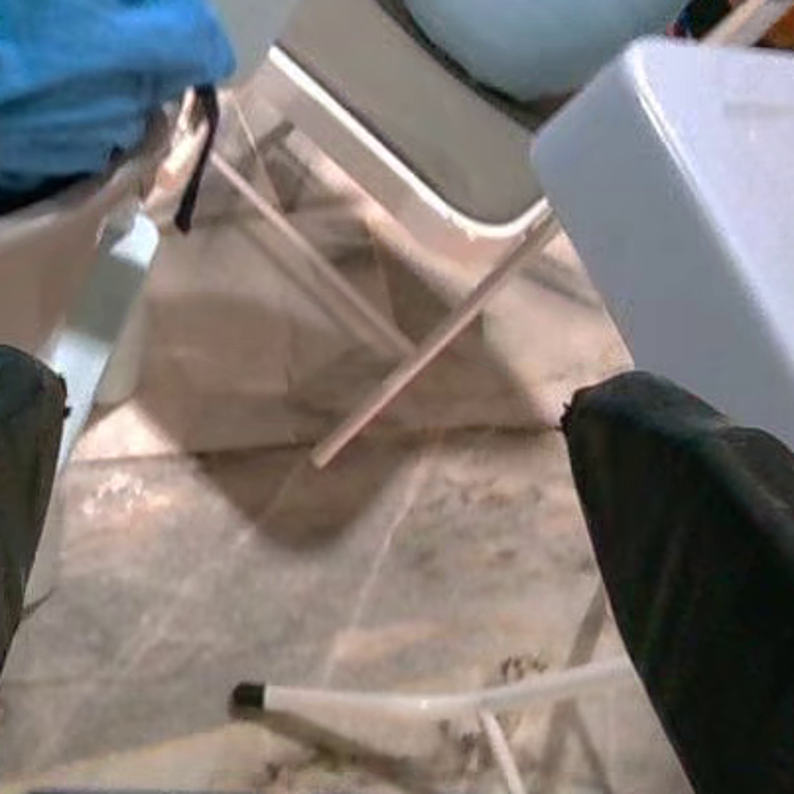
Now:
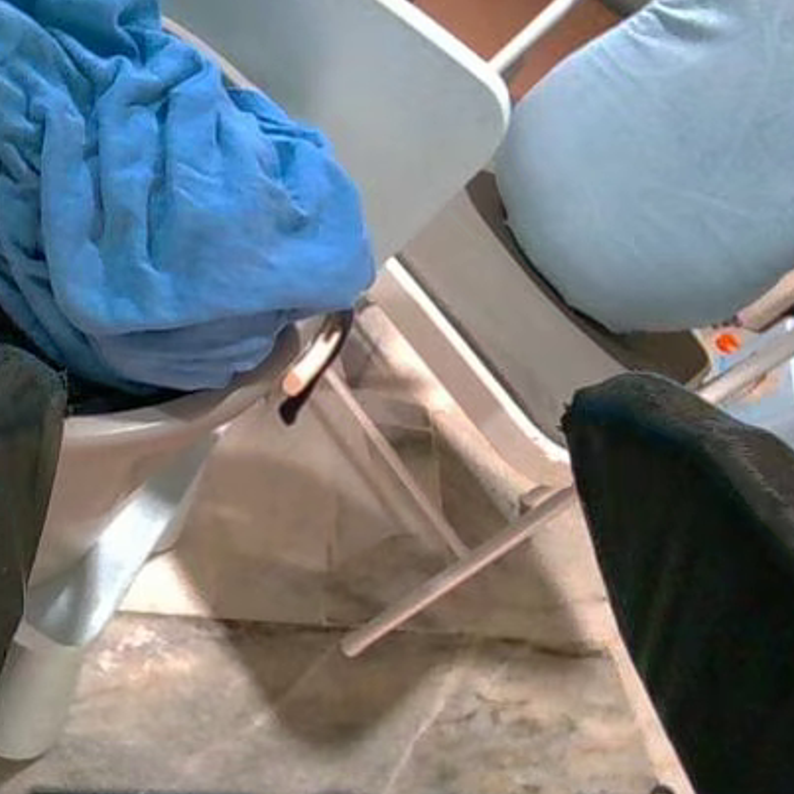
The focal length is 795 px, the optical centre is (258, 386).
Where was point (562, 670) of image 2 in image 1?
[525, 446]
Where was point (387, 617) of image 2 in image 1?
[350, 422]
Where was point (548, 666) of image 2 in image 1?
[512, 445]
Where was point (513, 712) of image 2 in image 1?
[482, 491]
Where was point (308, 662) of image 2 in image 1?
[282, 478]
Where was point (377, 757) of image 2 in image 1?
[358, 550]
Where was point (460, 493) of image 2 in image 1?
[408, 299]
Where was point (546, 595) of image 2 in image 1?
[502, 381]
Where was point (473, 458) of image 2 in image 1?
[417, 263]
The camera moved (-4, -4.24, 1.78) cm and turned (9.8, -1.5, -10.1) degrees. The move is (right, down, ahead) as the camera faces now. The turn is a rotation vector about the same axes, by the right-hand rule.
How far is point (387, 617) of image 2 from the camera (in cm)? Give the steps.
Same point in image 1: (350, 422)
Lens distortion: small
With the camera's turn undone = (350, 422) rotated by (-9.8, 1.5, 10.1) degrees = (353, 578)
Disparity in y = 578 - 617 = -39 px
Pixels from centre = 578 - 386 = 192 px
Depth = (focal length * move down - pixels from centre * move ahead) / disparity = (795 * (-4.24) - 192 * 1.78) / (-39) = (-3370.8 - 341.76) / (-39) = -3712.56 / (-39) = 95.2 cm
